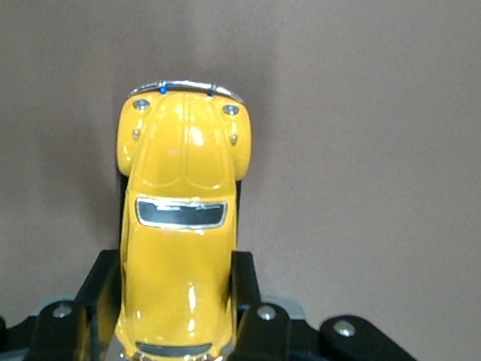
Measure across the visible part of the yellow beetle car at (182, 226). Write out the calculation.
True size ~ 3.9 cm
Endpoints: (121, 226), (237, 226)
Size in the image = 237 - 121 = 116 px
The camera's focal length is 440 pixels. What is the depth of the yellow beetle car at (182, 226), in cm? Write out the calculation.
Distance from the camera = focal length * true size / size in the image = 440 * 3.9 / 116 = 14.8 cm
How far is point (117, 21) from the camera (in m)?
0.163
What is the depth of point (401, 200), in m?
0.180
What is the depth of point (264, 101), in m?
0.171
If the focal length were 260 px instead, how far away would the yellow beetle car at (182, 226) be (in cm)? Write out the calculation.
Distance from the camera = focal length * true size / size in the image = 260 * 3.9 / 116 = 8.7 cm
